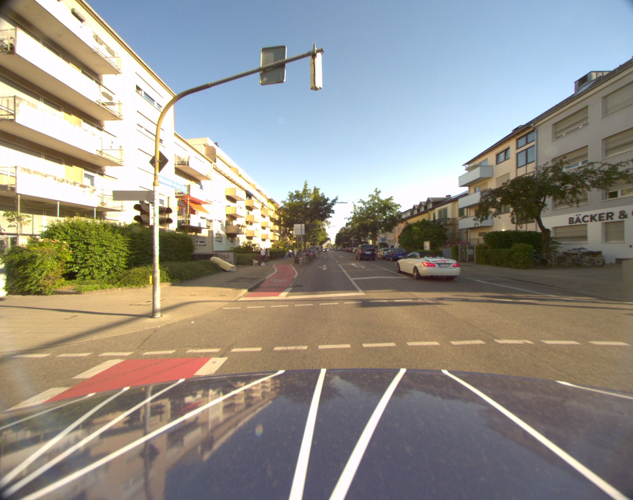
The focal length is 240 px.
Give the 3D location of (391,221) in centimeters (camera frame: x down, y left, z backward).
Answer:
(-426, -1132, -3531)

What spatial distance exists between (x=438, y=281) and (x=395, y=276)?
90.6 inches

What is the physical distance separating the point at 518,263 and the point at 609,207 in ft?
26.2

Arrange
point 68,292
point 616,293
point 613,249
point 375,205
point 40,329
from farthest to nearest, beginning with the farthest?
point 375,205 > point 613,249 > point 68,292 > point 616,293 > point 40,329

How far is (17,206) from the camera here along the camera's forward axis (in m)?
9.75

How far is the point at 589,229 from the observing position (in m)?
16.1

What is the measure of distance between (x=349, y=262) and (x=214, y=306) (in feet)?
55.9

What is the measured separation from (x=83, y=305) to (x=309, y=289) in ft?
24.8

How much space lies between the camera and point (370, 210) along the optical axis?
128 feet

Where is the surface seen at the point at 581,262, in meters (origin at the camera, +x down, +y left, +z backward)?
(0.75, -15.65, -13.36)

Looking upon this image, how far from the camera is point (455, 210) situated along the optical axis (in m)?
33.1

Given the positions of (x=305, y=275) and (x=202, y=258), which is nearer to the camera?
(x=305, y=275)

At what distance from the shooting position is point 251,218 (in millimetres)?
42145

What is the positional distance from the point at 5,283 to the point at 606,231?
31.3 meters

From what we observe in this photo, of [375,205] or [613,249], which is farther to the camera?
[375,205]

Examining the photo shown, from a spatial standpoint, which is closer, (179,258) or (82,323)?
(82,323)

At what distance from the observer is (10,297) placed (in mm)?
8736

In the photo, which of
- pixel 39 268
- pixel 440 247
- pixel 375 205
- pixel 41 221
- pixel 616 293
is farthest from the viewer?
pixel 375 205

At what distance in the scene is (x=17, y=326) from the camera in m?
5.81

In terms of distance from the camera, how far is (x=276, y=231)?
223 feet

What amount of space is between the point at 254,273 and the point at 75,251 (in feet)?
27.1

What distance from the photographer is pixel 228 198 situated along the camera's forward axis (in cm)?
3495

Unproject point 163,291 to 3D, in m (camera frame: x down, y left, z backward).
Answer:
(1.72, 6.34, -9.96)
